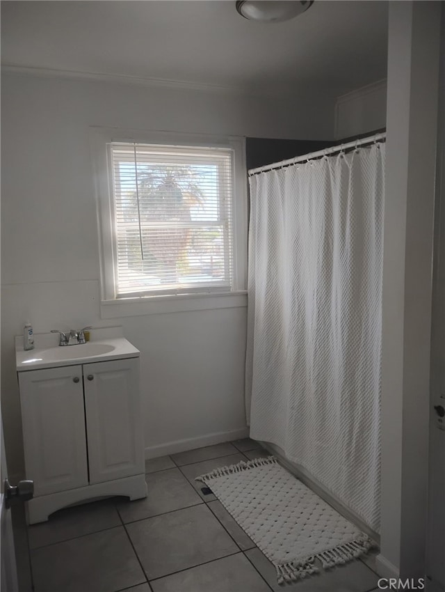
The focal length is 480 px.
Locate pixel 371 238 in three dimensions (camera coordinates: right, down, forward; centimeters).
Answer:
(68, -26, 218)

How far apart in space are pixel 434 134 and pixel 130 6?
1.35 metres

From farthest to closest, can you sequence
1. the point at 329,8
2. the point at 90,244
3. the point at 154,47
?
the point at 90,244 → the point at 154,47 → the point at 329,8

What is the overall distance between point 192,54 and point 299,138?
1.14 metres

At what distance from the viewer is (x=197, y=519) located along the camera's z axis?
2514 mm

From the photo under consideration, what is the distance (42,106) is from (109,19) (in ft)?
2.71

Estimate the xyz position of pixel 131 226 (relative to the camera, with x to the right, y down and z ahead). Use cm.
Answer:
(-58, -44, 304)

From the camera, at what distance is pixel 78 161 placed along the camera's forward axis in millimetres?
2863

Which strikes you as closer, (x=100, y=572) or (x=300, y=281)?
(x=100, y=572)

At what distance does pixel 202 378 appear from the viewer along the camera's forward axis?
3.34 metres

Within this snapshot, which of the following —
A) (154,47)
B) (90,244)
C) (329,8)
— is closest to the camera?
(329,8)

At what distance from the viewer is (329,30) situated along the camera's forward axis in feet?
7.55

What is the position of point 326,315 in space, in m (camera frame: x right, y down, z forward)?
(0.55, 0.11, 2.53)

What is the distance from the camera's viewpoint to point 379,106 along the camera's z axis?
9.98ft

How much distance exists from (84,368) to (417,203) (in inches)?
70.5

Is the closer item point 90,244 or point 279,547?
point 279,547

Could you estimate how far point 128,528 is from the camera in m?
2.43

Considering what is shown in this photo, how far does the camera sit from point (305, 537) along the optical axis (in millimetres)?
2332

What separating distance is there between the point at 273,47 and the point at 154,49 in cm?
62

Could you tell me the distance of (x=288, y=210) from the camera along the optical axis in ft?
9.19

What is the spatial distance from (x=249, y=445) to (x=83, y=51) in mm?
2654

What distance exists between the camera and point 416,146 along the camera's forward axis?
1.79 metres

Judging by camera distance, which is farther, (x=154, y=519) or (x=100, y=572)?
(x=154, y=519)
